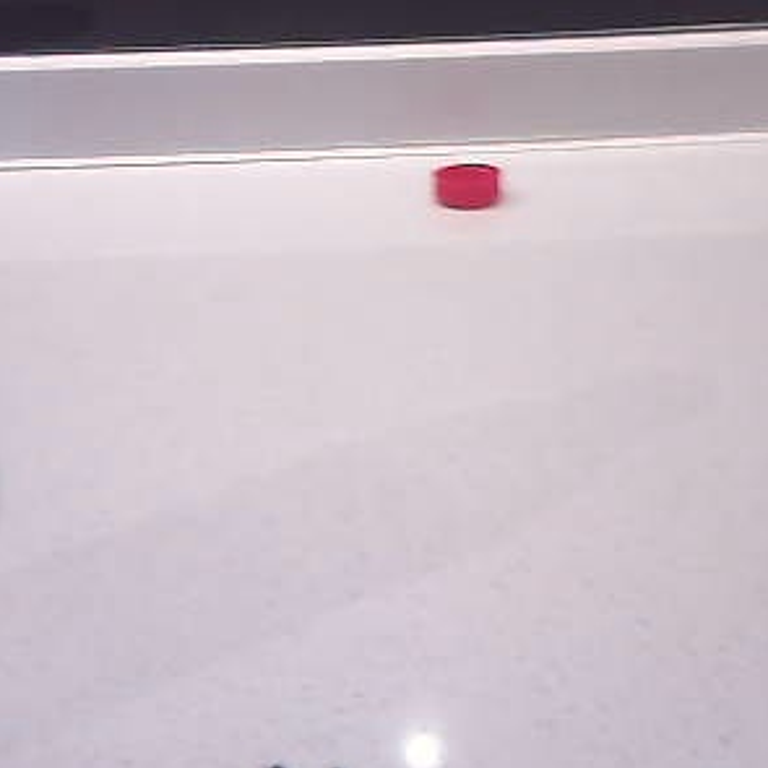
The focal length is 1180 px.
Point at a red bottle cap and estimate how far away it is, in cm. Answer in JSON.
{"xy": [464, 183], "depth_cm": 54.6}
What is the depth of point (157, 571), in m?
0.307
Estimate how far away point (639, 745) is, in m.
0.248
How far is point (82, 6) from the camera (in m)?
0.612
